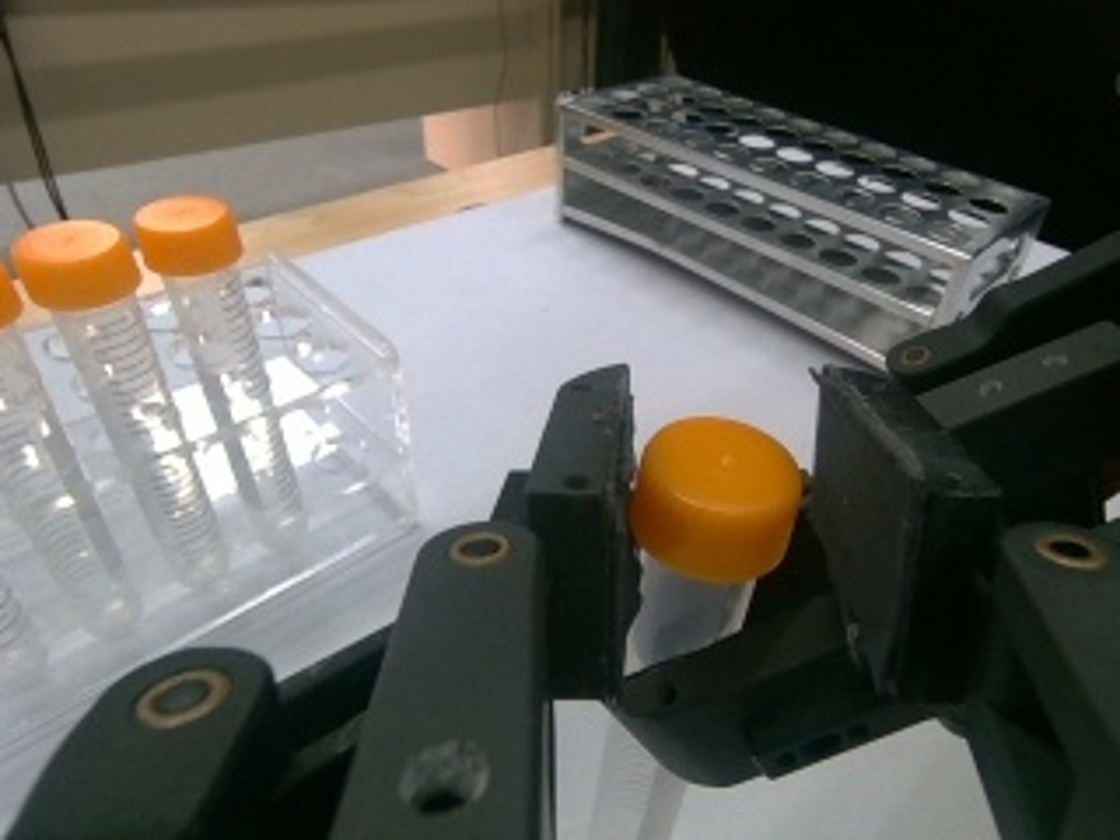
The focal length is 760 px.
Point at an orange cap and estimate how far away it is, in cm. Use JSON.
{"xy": [715, 498], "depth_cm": 9.2}
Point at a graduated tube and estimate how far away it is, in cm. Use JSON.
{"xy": [71, 253], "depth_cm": 15.7}
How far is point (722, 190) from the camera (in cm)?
41.6
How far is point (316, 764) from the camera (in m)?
0.060
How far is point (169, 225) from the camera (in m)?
0.169
